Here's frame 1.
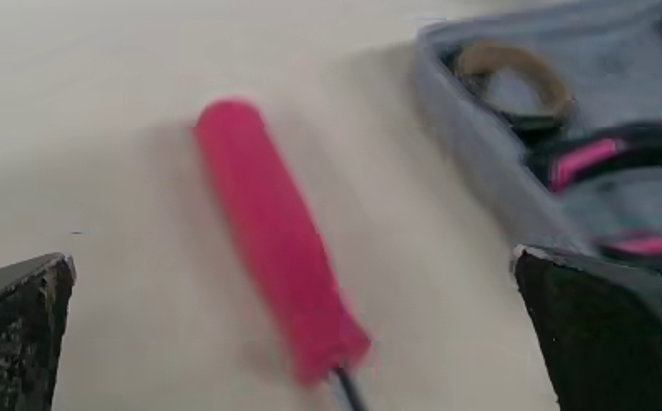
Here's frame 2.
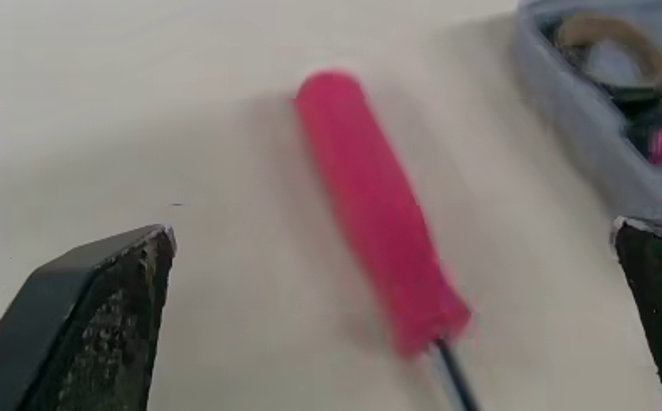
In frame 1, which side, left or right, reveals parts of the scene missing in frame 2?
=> Right.
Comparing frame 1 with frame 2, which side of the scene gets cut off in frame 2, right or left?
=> Right.
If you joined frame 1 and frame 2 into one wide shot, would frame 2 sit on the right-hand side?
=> No.
